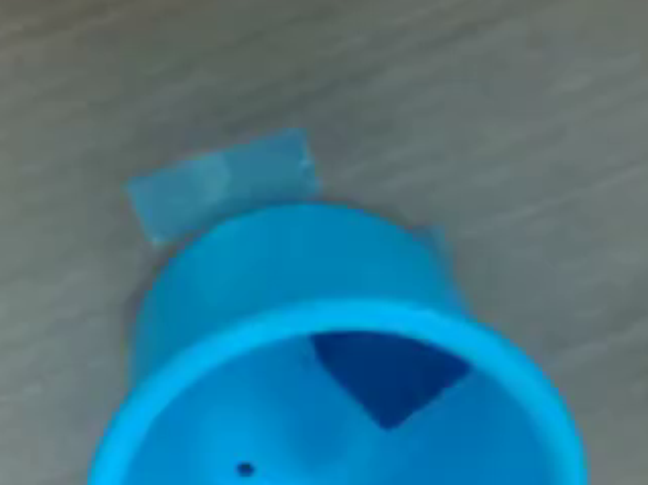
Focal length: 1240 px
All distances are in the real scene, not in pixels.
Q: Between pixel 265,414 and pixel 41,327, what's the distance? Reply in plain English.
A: Straight line: 6.1 cm.
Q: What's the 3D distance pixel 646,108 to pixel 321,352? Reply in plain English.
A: 9.5 cm
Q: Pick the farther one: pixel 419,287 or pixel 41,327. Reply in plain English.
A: Pixel 41,327, it's more distant.
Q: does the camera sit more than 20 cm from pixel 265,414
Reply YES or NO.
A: YES
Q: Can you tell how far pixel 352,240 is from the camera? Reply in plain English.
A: About 27.3 cm from the camera.
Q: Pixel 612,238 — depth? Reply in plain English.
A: Maybe 31.3 cm.
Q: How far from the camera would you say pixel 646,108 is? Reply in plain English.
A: It's about 30.0 cm away.
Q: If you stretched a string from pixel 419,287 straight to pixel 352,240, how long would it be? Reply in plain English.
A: About 2.9 cm, straight-line.
